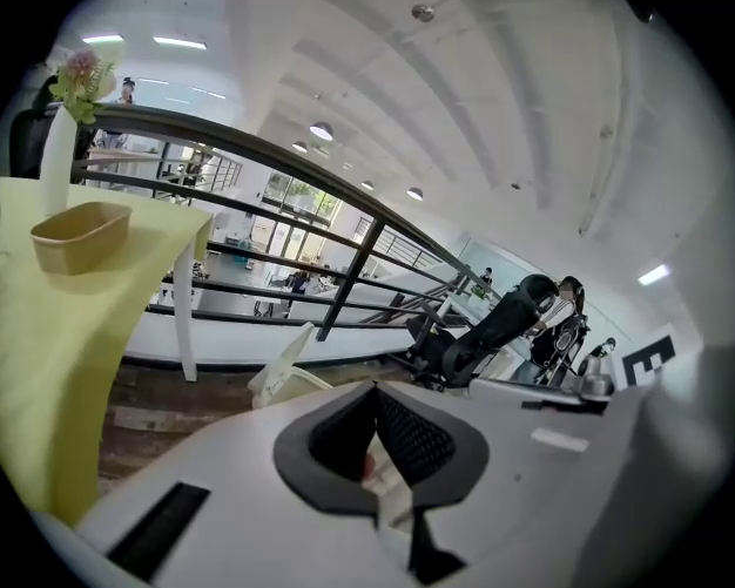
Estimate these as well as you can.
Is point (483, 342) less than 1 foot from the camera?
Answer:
No.
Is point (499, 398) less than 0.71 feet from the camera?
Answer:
Yes.
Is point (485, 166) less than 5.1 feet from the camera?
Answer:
No.
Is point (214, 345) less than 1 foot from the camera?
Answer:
No.
